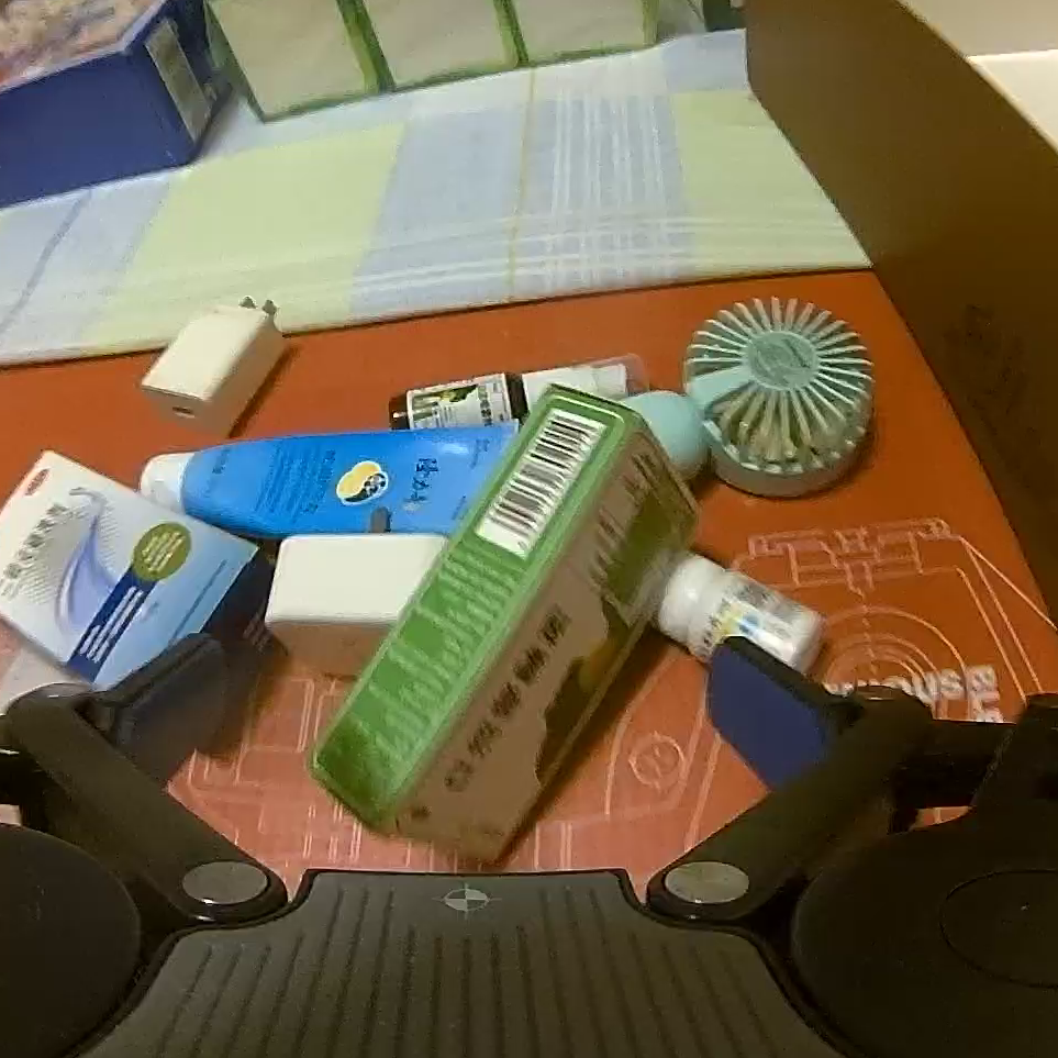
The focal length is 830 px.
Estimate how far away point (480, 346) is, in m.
0.33
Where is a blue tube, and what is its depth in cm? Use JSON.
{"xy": [347, 486], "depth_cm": 26.9}
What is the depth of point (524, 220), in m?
0.36
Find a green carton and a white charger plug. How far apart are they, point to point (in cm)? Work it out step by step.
Green carton: at (510, 622), depth ~ 17.8 cm
White charger plug: at (211, 368), depth ~ 31.9 cm
Gap in the image plane ~ 13.2 cm
Depth gap = 31.9 - 17.8 = 14.1 cm
Distance = sqrt(gap in the image plane**2 + depth gap**2) = sqrt(13.2**2 + 14.1**2) = 19.3 cm
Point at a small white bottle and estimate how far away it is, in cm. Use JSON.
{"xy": [742, 611], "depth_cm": 20.8}
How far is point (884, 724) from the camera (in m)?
0.08
